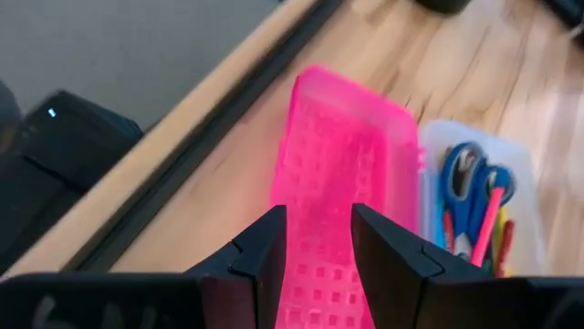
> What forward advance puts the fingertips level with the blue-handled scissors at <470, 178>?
Approximately 17.5 centimetres
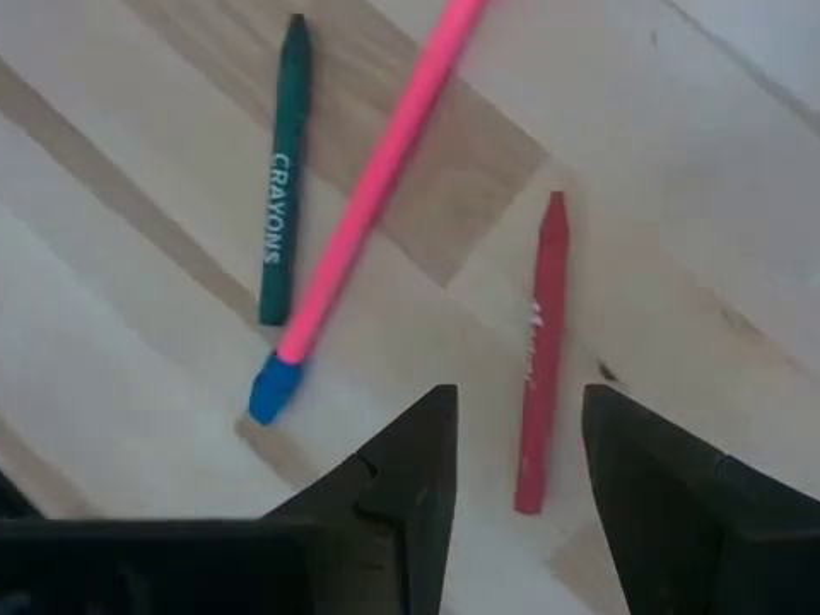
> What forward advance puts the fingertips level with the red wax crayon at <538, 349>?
Approximately 4.2 centimetres
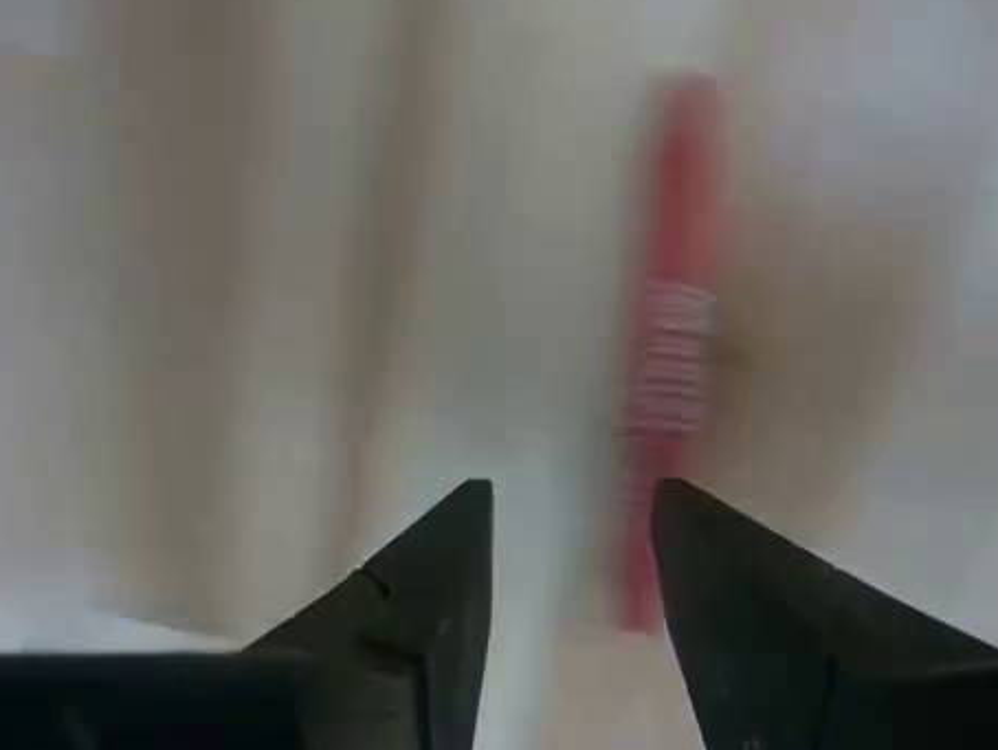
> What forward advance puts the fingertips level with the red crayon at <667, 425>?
Approximately 1.0 centimetres
